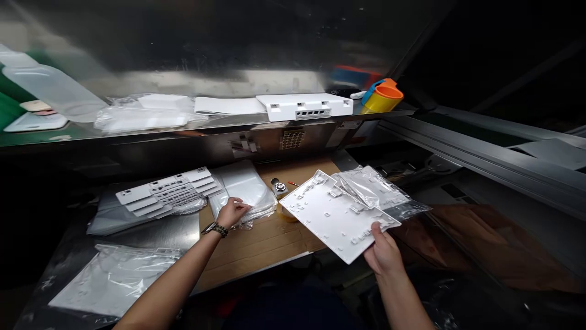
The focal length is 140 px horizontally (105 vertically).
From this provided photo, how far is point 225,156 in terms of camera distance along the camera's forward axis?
653 millimetres

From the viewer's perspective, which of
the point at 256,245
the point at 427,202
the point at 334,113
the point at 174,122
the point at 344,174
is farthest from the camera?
the point at 427,202

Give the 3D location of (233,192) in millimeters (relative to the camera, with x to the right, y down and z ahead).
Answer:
(-228, 135, 564)

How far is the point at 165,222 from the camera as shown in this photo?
0.512 m

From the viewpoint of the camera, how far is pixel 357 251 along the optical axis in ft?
1.001

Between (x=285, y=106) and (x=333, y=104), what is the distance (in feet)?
0.421

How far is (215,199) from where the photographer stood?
0.544 meters

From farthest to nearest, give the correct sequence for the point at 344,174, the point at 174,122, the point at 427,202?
the point at 427,202 → the point at 344,174 → the point at 174,122

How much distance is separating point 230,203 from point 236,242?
0.195 meters

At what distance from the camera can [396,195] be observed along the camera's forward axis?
0.542 meters

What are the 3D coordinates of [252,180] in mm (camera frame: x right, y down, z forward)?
(-163, 78, 608)

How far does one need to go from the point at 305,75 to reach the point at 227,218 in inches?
22.57

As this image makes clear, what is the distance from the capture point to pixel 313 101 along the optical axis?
1.117 feet

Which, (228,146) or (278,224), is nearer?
(278,224)

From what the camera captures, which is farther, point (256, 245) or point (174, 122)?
point (256, 245)

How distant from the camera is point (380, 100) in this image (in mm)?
399

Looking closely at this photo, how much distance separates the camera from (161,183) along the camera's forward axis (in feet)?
1.411

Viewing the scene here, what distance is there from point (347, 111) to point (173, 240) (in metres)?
0.761

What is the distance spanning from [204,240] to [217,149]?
465 mm

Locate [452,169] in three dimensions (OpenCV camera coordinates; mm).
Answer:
(653, 16, 577)

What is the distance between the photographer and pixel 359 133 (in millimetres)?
932

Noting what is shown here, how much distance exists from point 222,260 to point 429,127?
1.022m

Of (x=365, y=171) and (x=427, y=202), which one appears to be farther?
(x=427, y=202)
